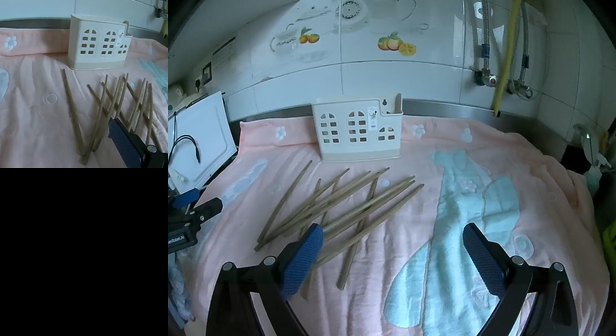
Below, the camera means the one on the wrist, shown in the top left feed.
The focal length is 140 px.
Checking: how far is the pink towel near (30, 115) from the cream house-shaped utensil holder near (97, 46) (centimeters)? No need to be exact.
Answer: I get 24 centimeters.
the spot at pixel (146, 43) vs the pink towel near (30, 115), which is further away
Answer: The spot at pixel (146, 43) is further away.
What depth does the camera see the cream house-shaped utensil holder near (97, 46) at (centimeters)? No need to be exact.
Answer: About 36 centimeters from the camera.
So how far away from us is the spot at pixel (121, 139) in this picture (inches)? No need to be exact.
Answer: 4 inches, roughly.
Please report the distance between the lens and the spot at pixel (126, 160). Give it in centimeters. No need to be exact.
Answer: That's 8 centimeters.
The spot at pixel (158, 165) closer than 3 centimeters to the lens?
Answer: no
